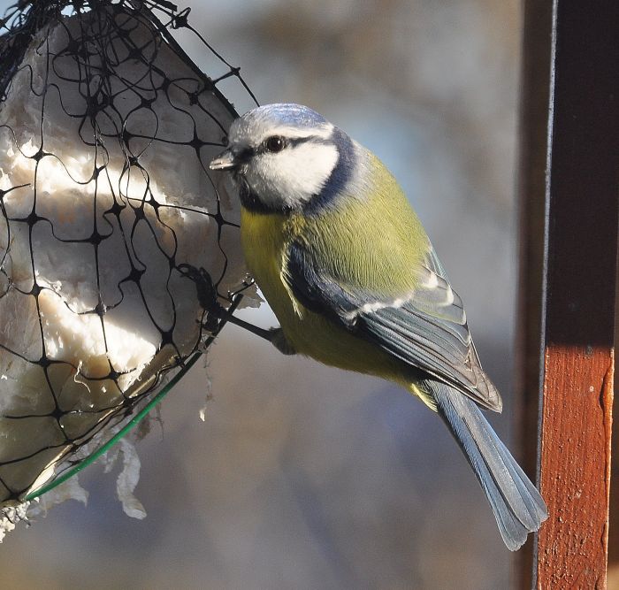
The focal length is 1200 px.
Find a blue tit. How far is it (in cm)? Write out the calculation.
Location: (366, 285)
Edges: (246, 115), (539, 525)
Span in the image = sqrt((539 - 246)**2 + (525 - 115)**2) = 504 px
Actual span ~ 11.2 cm
Distance = focal length * actual span / span in the image = 1200 * 11.2 / 504 = 26.7 cm
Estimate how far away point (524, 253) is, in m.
0.328
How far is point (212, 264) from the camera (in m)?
0.261
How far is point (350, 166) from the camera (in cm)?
27.1
